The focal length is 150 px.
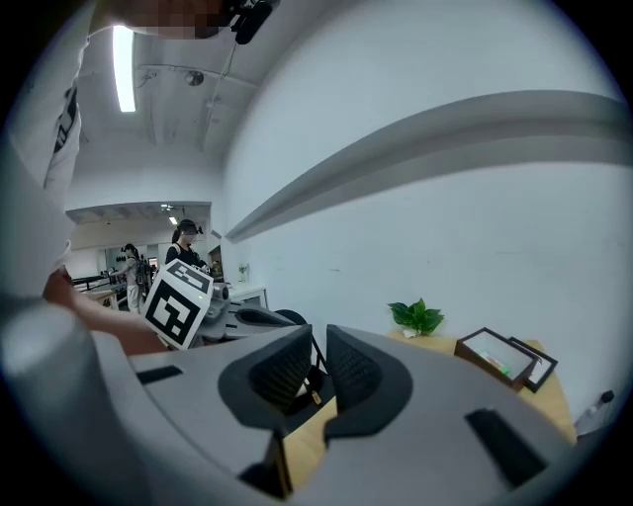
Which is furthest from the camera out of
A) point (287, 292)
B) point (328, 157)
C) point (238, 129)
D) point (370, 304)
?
point (238, 129)

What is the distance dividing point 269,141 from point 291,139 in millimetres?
359

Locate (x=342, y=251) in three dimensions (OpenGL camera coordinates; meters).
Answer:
(0.130, 0.004, -0.790)

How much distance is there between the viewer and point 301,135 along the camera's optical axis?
711 millimetres

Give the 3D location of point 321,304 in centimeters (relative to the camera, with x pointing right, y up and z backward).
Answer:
(2.4, -34.6, -95.0)

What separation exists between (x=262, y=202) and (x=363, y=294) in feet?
3.187

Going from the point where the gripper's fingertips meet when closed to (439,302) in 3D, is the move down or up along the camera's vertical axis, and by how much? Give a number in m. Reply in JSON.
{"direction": "down", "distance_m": 0.139}

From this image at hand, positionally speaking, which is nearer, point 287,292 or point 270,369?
point 270,369

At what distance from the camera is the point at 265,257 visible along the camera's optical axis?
154.8cm

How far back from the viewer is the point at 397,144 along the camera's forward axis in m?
0.481

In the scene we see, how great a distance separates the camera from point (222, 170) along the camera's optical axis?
262.5 cm

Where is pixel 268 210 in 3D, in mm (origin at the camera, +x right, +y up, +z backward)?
(-467, 388, -1343)

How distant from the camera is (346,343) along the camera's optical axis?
0.086m

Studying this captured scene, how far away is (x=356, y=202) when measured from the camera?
2.289 feet

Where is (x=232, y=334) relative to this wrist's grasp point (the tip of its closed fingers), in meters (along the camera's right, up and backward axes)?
(-0.088, -0.039, -0.035)

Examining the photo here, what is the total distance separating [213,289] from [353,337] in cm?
17.9

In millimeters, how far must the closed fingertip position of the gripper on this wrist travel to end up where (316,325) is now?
1028

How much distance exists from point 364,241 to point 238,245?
7.436 feet

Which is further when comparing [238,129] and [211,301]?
[238,129]

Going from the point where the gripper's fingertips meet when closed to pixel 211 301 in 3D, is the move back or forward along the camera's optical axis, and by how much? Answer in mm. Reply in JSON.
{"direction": "forward", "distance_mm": 62}

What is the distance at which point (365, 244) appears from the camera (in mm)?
684

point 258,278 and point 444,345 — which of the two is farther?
point 258,278

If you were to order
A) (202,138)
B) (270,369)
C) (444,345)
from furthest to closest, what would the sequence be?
(202,138)
(444,345)
(270,369)

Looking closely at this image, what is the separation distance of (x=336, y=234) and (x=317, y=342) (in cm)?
81.2

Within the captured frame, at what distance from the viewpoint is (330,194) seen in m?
0.812

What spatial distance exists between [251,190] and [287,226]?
54.8cm

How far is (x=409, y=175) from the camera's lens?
499 mm
